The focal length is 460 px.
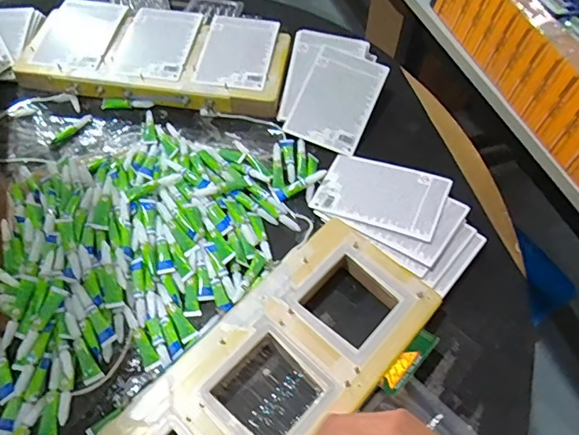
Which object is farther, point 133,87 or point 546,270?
point 546,270

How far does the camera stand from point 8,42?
2.612 ft

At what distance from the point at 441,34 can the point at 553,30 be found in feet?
0.78

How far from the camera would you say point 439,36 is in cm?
89.7

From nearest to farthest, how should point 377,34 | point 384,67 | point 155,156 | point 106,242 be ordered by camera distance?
point 106,242 < point 155,156 < point 384,67 < point 377,34

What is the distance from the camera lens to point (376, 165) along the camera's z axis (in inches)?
26.71

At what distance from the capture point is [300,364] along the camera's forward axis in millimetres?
498

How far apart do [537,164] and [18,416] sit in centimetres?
78.8

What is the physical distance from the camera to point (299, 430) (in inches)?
18.28

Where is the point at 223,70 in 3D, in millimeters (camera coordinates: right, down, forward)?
(-106, -235, 741)

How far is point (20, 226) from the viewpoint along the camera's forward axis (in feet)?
1.92

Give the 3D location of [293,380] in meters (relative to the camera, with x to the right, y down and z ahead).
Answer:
(0.004, 0.173, 0.493)

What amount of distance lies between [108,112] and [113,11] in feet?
0.69

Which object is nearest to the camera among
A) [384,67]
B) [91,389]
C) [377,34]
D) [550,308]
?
[91,389]

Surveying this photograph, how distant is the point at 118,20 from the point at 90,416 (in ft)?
2.07

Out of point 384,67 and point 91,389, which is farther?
point 384,67

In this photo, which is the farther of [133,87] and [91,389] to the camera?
[133,87]

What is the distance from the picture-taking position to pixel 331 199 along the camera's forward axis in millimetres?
643

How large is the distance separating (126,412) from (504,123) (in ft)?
2.35

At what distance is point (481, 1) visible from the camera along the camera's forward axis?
2.589 feet

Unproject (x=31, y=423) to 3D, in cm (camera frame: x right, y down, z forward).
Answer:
(-26.7, 21.4, 48.0)

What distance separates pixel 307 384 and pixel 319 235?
7.01 inches

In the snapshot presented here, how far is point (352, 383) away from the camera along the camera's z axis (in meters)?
0.48
